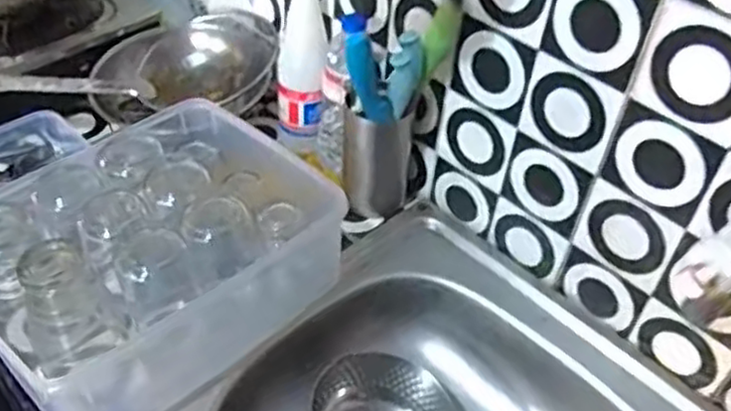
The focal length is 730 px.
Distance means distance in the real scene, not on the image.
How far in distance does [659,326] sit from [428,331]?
264 mm

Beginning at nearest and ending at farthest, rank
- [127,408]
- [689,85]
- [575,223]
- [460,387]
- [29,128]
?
1. [689,85]
2. [127,408]
3. [575,223]
4. [460,387]
5. [29,128]

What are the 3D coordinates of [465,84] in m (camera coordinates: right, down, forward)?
(0.113, -0.137, 0.830)

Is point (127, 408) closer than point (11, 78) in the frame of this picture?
Yes

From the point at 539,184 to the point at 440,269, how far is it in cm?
18.7

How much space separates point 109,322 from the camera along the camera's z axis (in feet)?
2.585

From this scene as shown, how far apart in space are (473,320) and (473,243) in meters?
0.104

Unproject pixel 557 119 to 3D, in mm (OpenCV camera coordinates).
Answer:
(199, -89, 762)

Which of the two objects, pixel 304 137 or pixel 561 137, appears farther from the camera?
pixel 304 137

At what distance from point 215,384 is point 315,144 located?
0.390 metres

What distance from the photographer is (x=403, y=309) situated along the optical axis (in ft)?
2.935

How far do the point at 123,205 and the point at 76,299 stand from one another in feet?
0.493

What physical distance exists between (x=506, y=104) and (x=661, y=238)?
213 mm

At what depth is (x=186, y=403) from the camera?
745 millimetres

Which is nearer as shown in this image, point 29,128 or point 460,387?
point 460,387

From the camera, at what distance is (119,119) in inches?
38.91

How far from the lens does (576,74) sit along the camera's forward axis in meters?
0.719

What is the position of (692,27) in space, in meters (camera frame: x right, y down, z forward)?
(0.271, -0.148, 0.612)

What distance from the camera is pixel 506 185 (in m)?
0.864

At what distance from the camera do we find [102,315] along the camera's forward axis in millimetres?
763

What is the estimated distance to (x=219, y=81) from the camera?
1132 millimetres

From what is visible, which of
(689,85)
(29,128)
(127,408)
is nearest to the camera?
(689,85)

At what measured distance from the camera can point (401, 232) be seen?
37.92 inches
